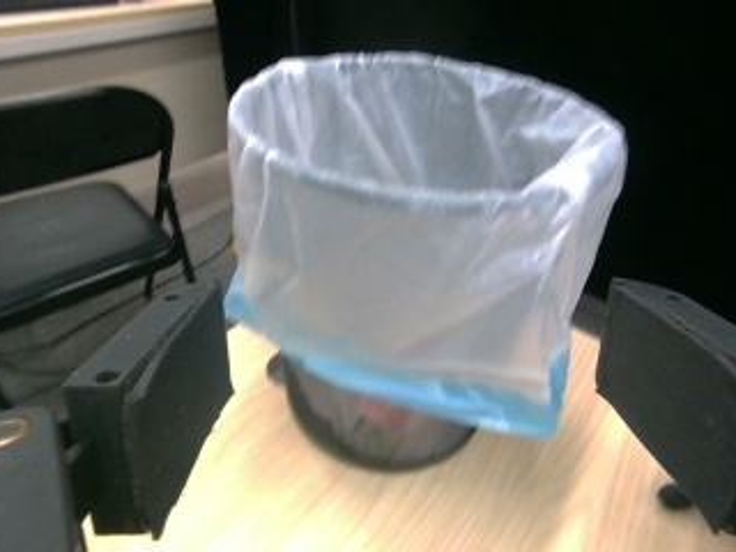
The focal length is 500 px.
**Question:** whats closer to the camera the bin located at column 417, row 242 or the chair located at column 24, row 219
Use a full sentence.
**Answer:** The nearer to the camera, of the bin located at column 417, row 242 and the chair located at column 24, row 219, is the bin.

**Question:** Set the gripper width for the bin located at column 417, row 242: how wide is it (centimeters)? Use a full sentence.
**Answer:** For the bin located at column 417, row 242, the width is 20.7 centimeters.

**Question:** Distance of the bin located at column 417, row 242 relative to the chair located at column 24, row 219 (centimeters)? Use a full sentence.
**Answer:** The distance from the chair located at column 24, row 219 to the bin located at column 417, row 242 is 112.3 centimeters.

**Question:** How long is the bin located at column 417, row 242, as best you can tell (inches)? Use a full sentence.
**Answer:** The estimated length of the bin located at column 417, row 242 is 13.0 inches.

